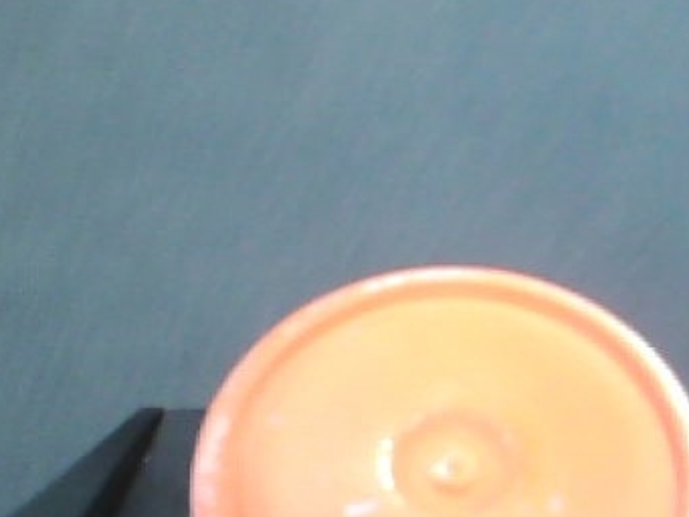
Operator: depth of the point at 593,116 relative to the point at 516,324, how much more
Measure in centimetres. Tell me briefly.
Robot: About 23.5 cm further away.
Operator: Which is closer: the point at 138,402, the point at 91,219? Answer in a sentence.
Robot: The point at 138,402 is closer.
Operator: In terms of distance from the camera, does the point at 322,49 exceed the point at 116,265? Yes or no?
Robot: yes
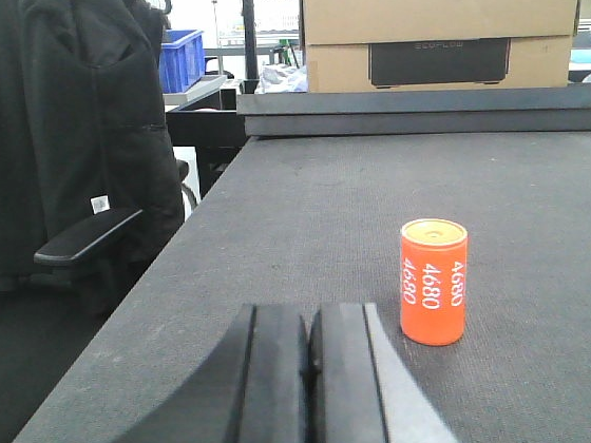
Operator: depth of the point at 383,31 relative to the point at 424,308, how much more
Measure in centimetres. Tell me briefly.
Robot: About 57.5 cm further away.
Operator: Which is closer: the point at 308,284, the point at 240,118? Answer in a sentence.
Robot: The point at 308,284 is closer.
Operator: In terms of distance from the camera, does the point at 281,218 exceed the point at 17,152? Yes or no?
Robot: no
